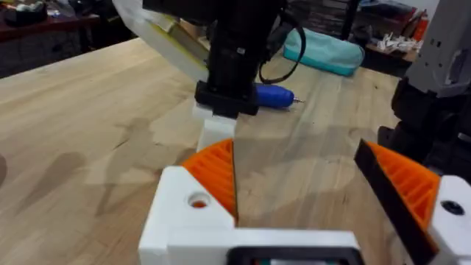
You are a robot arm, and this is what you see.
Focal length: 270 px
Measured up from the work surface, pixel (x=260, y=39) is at twenty-one centimetres.
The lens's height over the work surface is twenty-eight centimetres.
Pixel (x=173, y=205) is twenty-one centimetres above the work surface.
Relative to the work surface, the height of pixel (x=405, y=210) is twenty-one centimetres.
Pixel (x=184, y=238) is twenty-one centimetres above the work surface.
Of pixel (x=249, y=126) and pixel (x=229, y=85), pixel (x=249, y=126) is lower.
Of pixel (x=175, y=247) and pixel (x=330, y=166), pixel (x=330, y=166) is lower.
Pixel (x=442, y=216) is twenty-two centimetres above the work surface.
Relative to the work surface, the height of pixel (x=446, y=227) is twenty-two centimetres.
